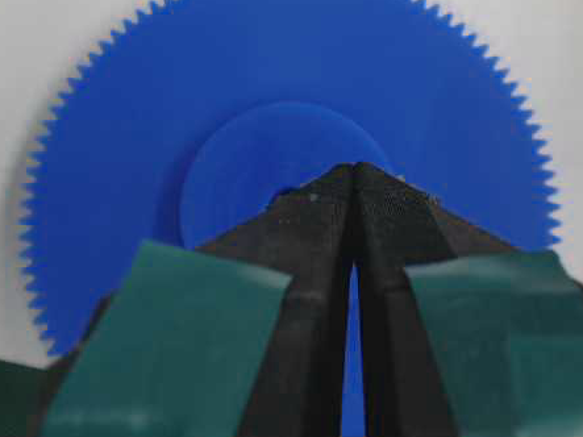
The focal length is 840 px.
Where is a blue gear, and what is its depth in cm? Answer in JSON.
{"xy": [265, 77], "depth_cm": 23.4}
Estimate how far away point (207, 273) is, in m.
0.086
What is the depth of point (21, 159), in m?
0.243
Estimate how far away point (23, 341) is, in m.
0.233
